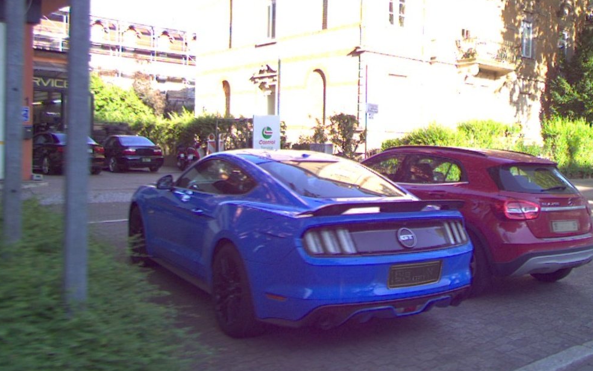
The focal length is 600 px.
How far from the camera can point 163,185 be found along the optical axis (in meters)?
6.24

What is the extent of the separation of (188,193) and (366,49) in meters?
16.9

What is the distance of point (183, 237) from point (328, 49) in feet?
60.5

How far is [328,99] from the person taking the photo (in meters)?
23.3

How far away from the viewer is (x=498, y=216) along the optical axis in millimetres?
5694

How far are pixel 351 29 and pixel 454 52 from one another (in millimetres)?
4832

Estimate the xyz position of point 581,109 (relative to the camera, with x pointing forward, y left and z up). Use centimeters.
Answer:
(2710, -1351, 345)

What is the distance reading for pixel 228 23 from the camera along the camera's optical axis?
97.0ft

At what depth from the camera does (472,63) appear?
23.6 meters

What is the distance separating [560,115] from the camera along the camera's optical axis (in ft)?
93.0

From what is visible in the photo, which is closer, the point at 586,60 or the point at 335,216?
the point at 335,216

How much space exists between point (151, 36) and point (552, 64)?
1422 inches

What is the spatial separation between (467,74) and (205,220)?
20904 millimetres

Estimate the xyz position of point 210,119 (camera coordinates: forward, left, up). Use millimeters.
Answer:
(23251, 3258, 2454)

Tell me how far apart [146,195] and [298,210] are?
3.04 meters

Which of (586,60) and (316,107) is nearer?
(316,107)

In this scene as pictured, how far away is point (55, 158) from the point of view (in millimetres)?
20076

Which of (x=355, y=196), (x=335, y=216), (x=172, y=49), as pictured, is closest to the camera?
(x=335, y=216)

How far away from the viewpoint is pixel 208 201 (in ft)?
17.5

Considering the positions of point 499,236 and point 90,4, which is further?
point 499,236

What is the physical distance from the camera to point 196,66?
105 feet

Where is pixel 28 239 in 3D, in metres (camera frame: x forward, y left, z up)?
(4.33, 1.83, -0.35)

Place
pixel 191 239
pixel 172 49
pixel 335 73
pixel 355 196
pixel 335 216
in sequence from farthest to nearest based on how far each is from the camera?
pixel 172 49
pixel 335 73
pixel 191 239
pixel 355 196
pixel 335 216
